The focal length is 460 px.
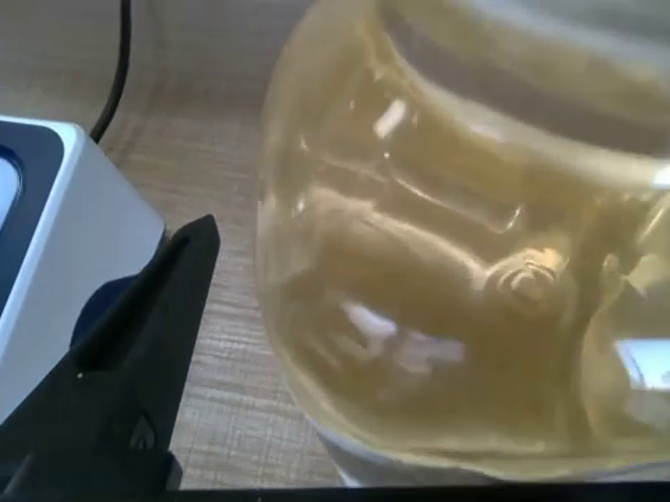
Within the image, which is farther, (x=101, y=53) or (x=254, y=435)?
(x=101, y=53)

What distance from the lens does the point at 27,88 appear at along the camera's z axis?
0.25 metres

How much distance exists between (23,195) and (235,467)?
4.41 inches

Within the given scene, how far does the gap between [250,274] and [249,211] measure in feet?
0.10

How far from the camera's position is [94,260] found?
6.17 inches

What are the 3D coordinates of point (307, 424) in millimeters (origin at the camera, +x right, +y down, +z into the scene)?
(-10, 64, 169)

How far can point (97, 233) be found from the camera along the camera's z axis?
157 mm

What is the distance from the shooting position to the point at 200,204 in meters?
0.21

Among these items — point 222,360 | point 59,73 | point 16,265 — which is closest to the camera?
point 16,265

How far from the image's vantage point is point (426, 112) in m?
0.22

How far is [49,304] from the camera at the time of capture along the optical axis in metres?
0.14

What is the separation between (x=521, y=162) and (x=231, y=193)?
134mm

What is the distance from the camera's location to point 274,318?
185 mm

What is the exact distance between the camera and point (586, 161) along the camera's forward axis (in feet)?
0.67

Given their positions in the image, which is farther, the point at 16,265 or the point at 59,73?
the point at 59,73

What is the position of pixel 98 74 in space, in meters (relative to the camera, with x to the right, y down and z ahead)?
(-0.126, -0.094, 0.250)

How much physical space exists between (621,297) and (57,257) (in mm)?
205

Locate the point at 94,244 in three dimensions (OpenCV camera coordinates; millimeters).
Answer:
(-80, -2, 156)

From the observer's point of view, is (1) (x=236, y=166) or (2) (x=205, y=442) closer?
(2) (x=205, y=442)

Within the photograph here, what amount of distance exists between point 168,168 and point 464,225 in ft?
0.46

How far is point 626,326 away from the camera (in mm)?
174

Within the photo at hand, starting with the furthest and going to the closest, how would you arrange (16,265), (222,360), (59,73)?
(59,73)
(222,360)
(16,265)

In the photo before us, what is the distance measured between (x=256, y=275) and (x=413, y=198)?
76 mm
